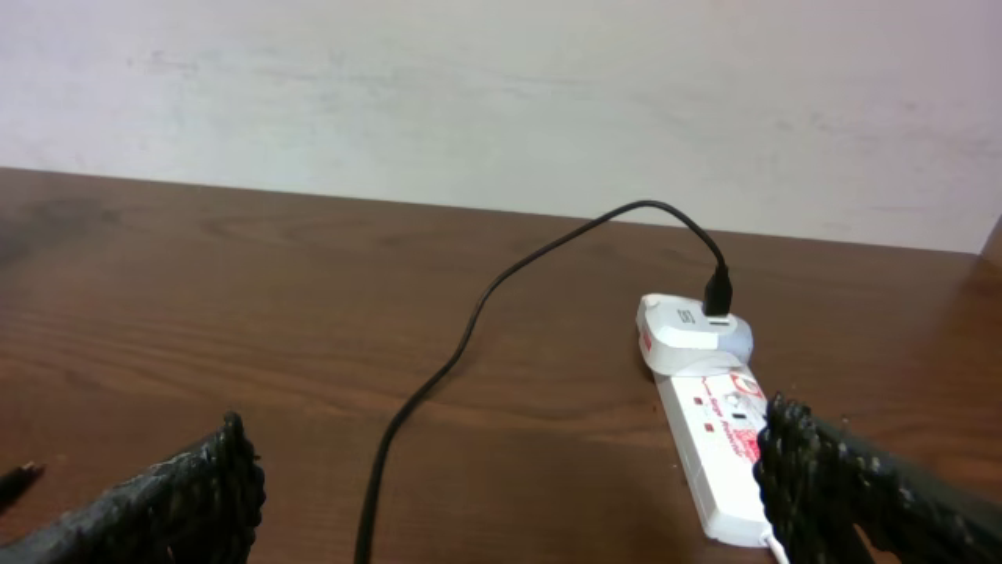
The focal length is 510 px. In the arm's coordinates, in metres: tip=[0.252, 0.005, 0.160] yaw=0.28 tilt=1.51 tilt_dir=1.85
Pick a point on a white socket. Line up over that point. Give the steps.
White socket: pixel (713, 447)
Spot straight below the gripper: below the image
Offset right in the image: about 0.128 m
Offset up in the image: about 0.137 m
Image right, in the arm's axes = (cos(yaw), sin(yaw)) = (cos(0.28), sin(0.28)) = (0.961, 0.276)
Image up, in the arm's axes = (-sin(yaw), cos(yaw)) = (-0.276, 0.961)
Move = offset right * image right + offset up * image up = 0.128 * (0.961, 0.276) + 0.137 * (-0.276, 0.961) = (0.085, 0.167) m
Target = tip + move = (0.252, 0.005) + (0.085, 0.167) = (0.337, 0.172) m
Length of the move = sqrt(0.085^2 + 0.167^2) = 0.187 m
Lined up already (within 0.02 m)? 0.187 >= 0.02, so no
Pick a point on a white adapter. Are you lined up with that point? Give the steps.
White adapter: pixel (688, 332)
Spot straight below the gripper: below the image
Offset right in the image: about 0.128 m
Offset up in the image: about 0.207 m
Image right, in the arm's axes = (cos(yaw), sin(yaw)) = (cos(0.28), sin(0.28)) = (0.961, 0.276)
Image up, in the arm's axes = (-sin(yaw), cos(yaw)) = (-0.276, 0.961)
Move = offset right * image right + offset up * image up = 0.128 * (0.961, 0.276) + 0.207 * (-0.276, 0.961) = (0.066, 0.234) m
Target = tip + move = (0.252, 0.005) + (0.066, 0.234) = (0.318, 0.239) m
Length of the move = sqrt(0.066^2 + 0.234^2) = 0.243 m
Lined up (within 0.02 m)? 0.243 >= 0.02, so no
